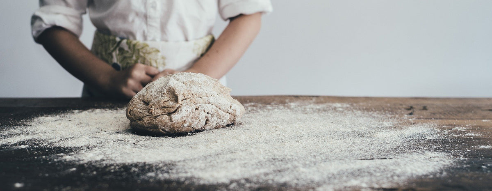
How far from the camera would you say the shirt cuff at <56, 19> is? A rough figure will do.
Answer:
122 centimetres
From the dough at <182, 104>, how far is the patterned apron at <147, 54>? A rough figure will do.
Answer:
36 centimetres
How long is the dough at <182, 104> from one end to the other? A rough figure will do.
Answer:
21 centimetres
